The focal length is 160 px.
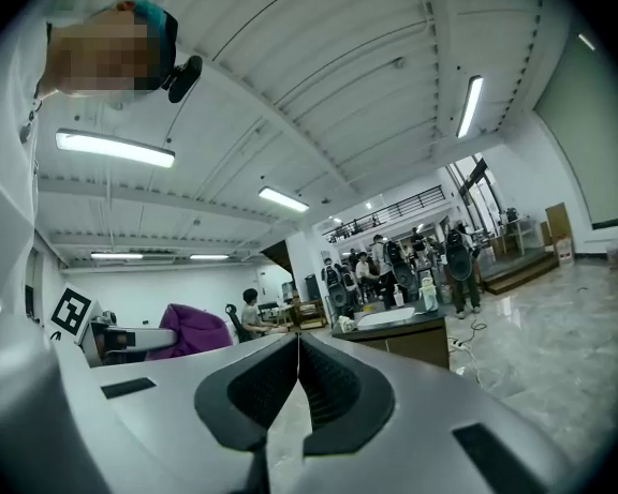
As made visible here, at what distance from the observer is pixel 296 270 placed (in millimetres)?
4795

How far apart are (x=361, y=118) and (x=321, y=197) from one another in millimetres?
1980

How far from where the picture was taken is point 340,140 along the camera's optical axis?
211.6 cm

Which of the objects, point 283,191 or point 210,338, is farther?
point 283,191

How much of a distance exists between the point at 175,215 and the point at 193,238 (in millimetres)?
1245

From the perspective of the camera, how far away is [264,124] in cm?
156.4

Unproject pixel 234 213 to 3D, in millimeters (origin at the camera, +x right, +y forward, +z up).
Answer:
(-1474, 3018, 675)

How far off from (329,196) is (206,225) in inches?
114.07

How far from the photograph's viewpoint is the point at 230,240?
4.536 meters

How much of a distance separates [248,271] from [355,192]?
14.804ft

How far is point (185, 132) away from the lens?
4.101 feet

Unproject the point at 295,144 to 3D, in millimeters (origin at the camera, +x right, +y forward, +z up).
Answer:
(-163, 1985, 1383)

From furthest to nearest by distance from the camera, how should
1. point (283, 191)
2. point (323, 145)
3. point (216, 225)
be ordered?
point (216, 225) → point (283, 191) → point (323, 145)

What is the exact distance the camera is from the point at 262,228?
4348 millimetres

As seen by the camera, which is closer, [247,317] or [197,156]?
[197,156]

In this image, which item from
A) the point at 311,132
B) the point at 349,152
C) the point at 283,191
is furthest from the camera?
the point at 283,191

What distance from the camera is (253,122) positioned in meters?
1.491

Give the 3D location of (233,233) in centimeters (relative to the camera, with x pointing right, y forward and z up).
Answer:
(-202.3, 409.2, 38.9)

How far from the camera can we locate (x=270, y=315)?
4489 millimetres

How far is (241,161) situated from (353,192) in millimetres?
2404

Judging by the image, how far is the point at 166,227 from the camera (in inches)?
106.66

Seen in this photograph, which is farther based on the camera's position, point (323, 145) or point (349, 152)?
point (349, 152)

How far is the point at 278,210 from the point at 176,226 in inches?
90.81
